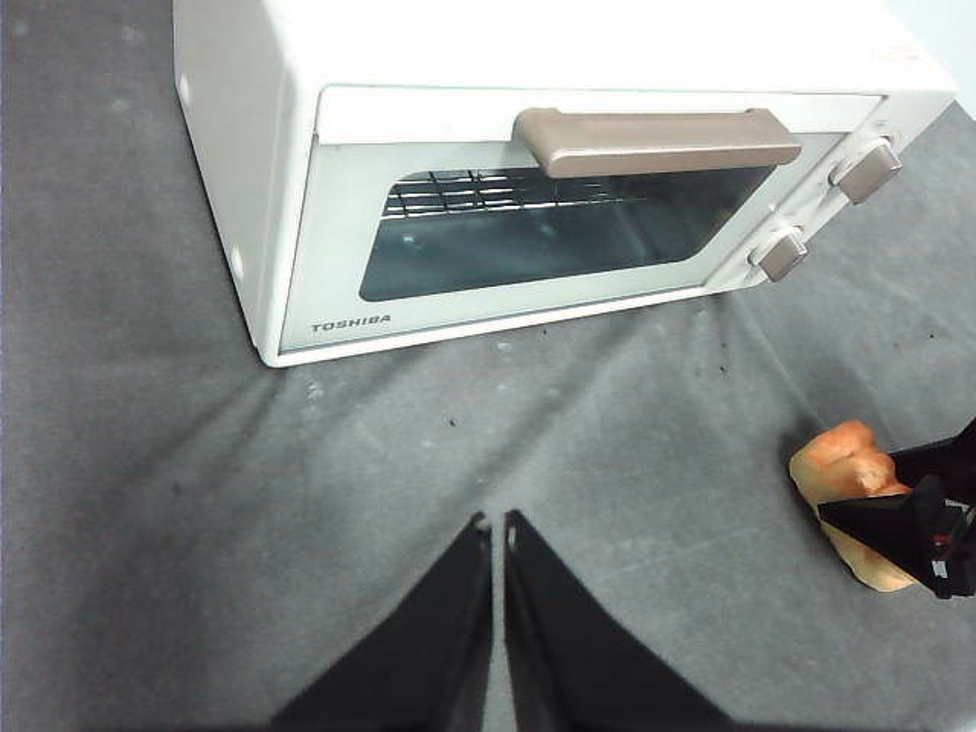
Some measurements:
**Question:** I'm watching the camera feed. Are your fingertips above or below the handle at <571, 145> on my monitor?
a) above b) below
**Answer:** b

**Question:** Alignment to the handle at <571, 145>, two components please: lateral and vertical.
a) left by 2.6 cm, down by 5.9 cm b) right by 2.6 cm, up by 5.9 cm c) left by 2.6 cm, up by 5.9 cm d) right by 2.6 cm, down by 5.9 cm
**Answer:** b

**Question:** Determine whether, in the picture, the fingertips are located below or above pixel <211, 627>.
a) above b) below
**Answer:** a

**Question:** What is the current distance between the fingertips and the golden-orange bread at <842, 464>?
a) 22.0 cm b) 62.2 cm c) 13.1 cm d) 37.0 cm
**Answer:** d

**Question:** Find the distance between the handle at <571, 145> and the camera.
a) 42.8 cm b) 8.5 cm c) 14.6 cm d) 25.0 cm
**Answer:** d

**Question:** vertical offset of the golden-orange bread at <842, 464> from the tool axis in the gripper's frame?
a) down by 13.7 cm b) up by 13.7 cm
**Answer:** a

